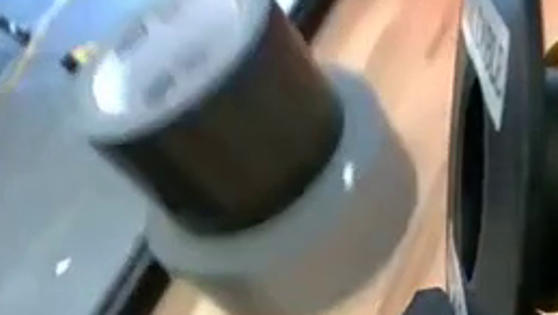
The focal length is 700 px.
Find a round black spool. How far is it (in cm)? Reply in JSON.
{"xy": [212, 104], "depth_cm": 27.9}
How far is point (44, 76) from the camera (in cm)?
274.1
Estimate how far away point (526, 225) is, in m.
0.070
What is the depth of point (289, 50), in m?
0.307
